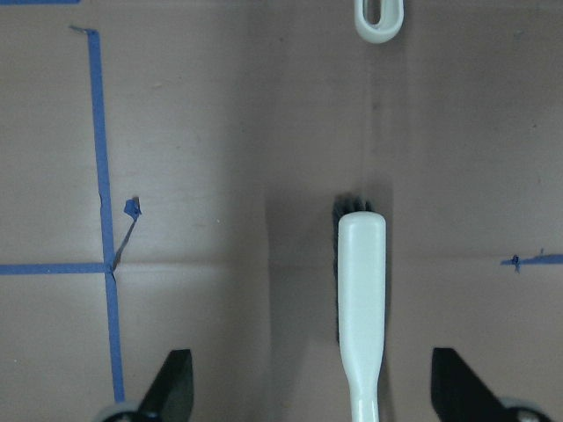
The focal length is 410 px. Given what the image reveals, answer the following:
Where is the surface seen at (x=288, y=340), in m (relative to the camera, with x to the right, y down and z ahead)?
(0.005, 0.127, 0.403)

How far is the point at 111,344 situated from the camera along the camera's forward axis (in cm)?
39.8

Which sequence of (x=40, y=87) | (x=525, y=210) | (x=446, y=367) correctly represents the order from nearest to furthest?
(x=446, y=367) < (x=40, y=87) < (x=525, y=210)

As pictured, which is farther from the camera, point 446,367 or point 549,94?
point 549,94

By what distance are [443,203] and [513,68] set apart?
13.5 cm

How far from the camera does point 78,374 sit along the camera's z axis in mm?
402

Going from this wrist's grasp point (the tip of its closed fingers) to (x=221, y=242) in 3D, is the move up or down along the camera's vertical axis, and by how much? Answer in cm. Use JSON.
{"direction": "up", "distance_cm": 3.0}

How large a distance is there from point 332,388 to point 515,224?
0.792ft

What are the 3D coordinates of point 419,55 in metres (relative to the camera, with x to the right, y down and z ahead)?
(0.120, -0.140, 0.363)

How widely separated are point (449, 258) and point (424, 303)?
0.169ft

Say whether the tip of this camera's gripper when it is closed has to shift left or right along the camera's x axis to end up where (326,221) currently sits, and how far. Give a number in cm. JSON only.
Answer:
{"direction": "right", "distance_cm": 2.8}

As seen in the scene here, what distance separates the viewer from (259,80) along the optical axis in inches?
14.24

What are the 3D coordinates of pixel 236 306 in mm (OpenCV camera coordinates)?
(-46, 91, 396)

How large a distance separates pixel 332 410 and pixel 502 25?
40.0cm

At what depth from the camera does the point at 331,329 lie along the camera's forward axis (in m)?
0.403

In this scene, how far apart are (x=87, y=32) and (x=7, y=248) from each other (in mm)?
210

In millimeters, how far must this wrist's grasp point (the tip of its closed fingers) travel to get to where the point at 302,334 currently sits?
251

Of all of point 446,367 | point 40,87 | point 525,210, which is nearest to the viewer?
point 446,367

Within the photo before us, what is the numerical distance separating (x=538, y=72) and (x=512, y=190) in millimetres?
109

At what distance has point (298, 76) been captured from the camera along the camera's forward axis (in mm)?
362

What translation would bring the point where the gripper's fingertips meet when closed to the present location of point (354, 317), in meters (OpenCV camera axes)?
(0.046, 0.030, 0.179)

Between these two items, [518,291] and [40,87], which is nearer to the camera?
[40,87]

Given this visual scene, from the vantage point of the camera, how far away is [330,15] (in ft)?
1.164

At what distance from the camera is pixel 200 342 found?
1.313 ft

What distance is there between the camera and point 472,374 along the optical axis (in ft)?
0.408

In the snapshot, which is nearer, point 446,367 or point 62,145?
point 446,367

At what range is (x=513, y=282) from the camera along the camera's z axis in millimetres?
402
